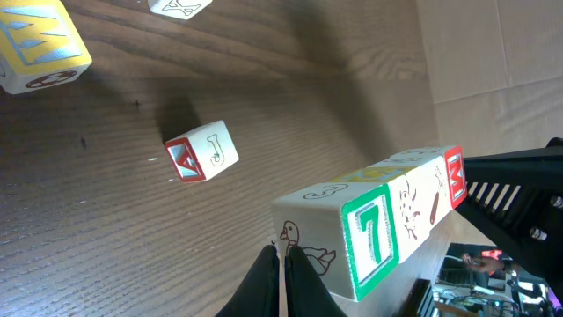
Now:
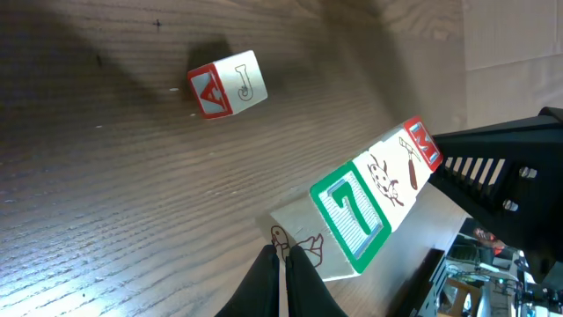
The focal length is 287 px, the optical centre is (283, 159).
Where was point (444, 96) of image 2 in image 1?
[415, 129]
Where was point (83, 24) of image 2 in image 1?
[69, 113]
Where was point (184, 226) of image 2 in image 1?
[164, 286]
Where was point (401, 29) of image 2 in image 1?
[367, 75]
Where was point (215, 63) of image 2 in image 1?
[188, 136]
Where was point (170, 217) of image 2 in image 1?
[150, 278]
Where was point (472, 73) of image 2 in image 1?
[440, 105]
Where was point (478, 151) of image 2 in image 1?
moved
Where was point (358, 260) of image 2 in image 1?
moved
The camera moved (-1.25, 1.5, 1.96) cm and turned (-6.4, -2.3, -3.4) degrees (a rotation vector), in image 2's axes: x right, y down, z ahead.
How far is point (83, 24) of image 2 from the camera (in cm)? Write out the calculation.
In image 1: (69, 113)
Lens distortion: small
Corrected for the turn = (69, 113) rotated by (6.4, 2.3, 3.4) degrees = (85, 69)
Disparity in y = 69 - 24 = 45 px
Pixels from centre = 69 - 159 = -90 px
Depth = (focal length × move down - pixels from centre × move ahead) / disparity = (287 × 1.5 - (-90) × 1.96) / 45 = (430.5 - (-176.4)) / 45 = 606.9 / 45 = 13.5 cm
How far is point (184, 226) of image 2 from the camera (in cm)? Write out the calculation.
In image 1: (164, 286)
Lens distortion: small
Corrected for the turn = (164, 286) rotated by (6.4, 2.3, 3.4) degrees = (176, 241)
Disparity in y = 241 - 226 = 15 px
Pixels from centre = 241 - 159 = 82 px
Depth = (focal length × move down - pixels from centre × move ahead) / disparity = (287 × 1.5 - 82 × 1.96) / 15 = (430.5 - 160.72) / 15 = 269.78 / 15 = 18.0 cm
